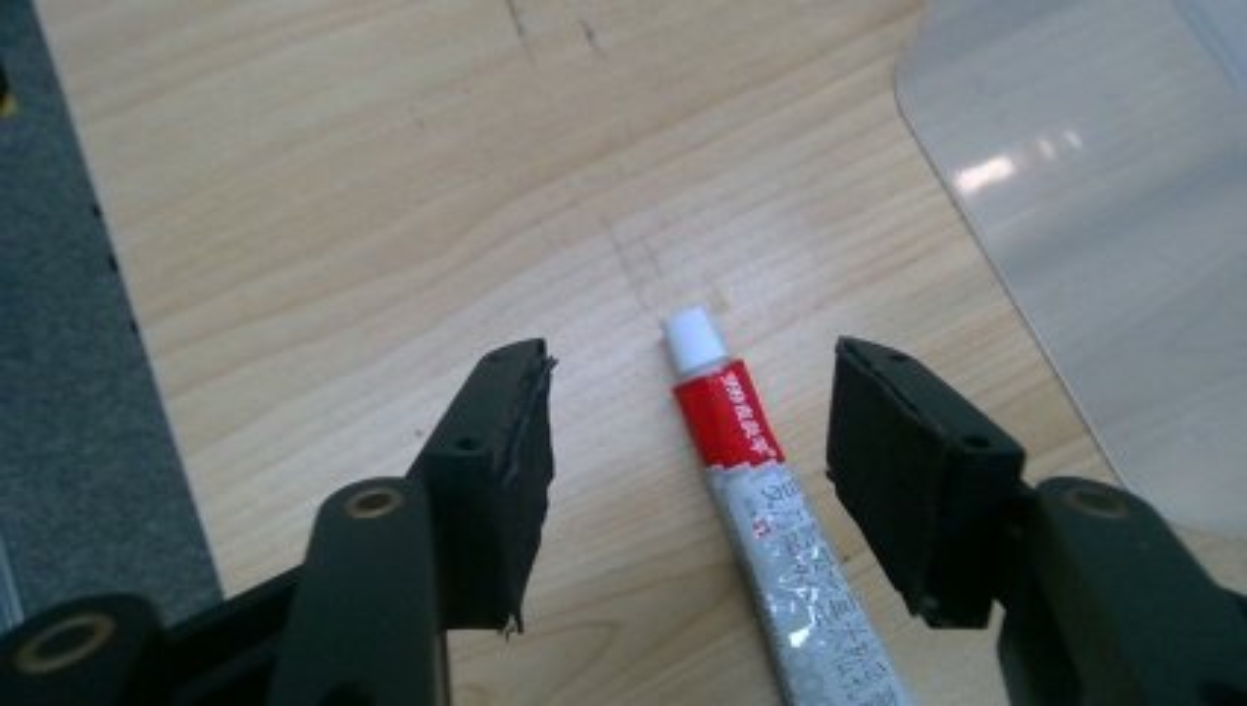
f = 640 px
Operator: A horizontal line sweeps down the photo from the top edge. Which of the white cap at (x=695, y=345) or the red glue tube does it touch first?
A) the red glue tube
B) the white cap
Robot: B) the white cap
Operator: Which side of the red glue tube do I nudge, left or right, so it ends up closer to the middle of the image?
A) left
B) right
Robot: B) right
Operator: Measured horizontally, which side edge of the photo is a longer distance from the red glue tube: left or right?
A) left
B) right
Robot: A) left
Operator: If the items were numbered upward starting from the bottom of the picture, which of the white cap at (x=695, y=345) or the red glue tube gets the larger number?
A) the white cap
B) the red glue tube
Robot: A) the white cap
